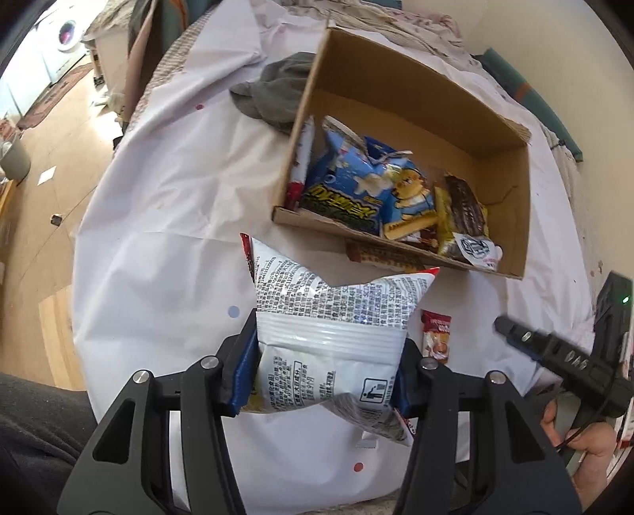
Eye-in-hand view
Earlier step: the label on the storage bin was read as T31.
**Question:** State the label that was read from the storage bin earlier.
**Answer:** The storage bin's label was read as T31.

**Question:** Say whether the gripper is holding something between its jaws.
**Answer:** Yes, the gripper is holding a packet between its jaws.

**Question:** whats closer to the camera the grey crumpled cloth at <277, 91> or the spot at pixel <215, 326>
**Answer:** spot at pixel <215, 326>

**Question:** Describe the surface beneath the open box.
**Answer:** It is a surface covered with a wrinkled white sheet.

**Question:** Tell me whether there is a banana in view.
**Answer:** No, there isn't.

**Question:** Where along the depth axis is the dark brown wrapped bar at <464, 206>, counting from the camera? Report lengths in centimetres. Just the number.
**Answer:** 24.2

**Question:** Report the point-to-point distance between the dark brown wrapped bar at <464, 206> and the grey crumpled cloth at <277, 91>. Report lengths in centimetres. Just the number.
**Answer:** 27.0

